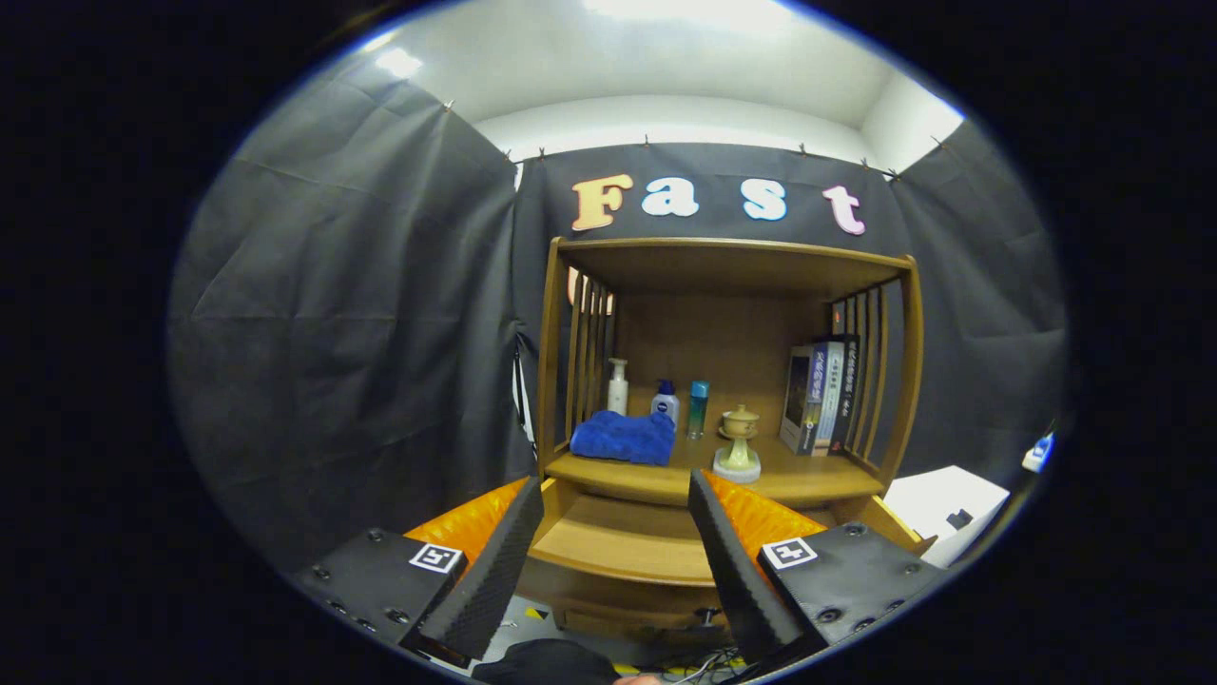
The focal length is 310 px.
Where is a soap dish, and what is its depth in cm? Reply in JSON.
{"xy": [742, 477], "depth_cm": 40.6}
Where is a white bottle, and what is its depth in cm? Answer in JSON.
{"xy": [619, 388], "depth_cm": 70.7}
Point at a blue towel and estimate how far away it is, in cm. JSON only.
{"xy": [631, 439], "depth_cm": 48.8}
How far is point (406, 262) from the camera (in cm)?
77.5
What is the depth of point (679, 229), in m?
1.24
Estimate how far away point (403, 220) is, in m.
0.74
